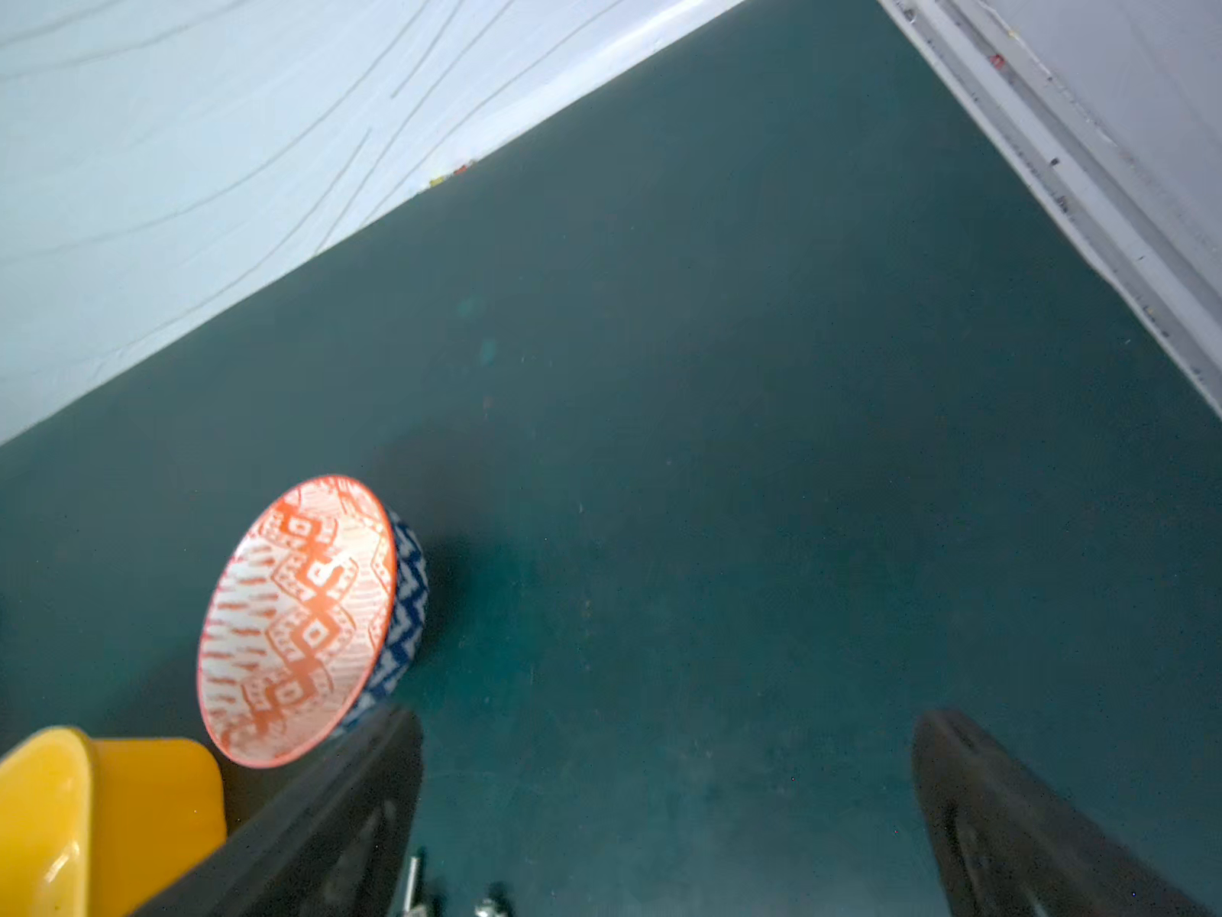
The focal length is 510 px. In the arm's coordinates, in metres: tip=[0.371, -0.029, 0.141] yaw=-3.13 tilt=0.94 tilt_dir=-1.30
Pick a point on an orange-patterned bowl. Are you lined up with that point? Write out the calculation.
Orange-patterned bowl: pixel (298, 622)
Spot straight below the gripper: (765, 723)
Error right in the picture ≈ -0.243 m
Error up in the picture ≈ 0.043 m
Picture right, in the arm's axes = (cos(yaw), sin(yaw)) = (cos(-3.13), sin(-3.13)) = (-1.000, -0.012)
Picture up, in the arm's axes = (-sin(yaw), cos(yaw)) = (0.012, -1.000)
Move = error right · picture right + error up · picture up = -0.243 · (-1.000, -0.012) + 0.043 · (0.012, -1.000) = (0.244, -0.040) m
New position = tip + move = (0.371, -0.029) + (0.244, -0.040) = (0.615, -0.069) m
Distance to move = √(0.244² + (-0.040)²) = 0.247 m
Lined up (within 0.02 m)? 0.247 ≥ 0.02, so no
